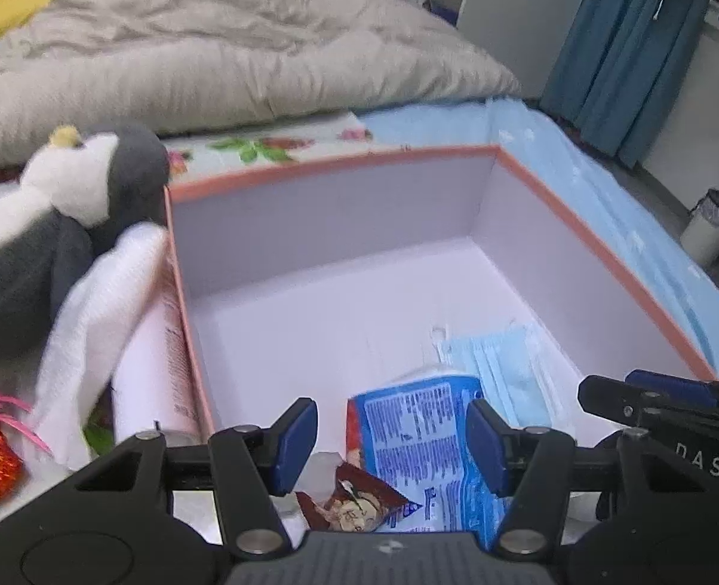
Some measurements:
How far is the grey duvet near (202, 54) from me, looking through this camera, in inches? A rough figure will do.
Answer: That's 20 inches.
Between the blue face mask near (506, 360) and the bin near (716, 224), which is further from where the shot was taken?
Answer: Looks like the bin.
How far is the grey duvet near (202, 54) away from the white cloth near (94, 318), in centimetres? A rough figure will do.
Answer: Roughly 41 centimetres in a straight line.
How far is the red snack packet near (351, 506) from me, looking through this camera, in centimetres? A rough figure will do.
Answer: Looks like 24 centimetres.
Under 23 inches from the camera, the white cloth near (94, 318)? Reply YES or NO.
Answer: YES
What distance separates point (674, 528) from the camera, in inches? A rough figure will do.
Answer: Point (674, 528) sits about 2 inches away.
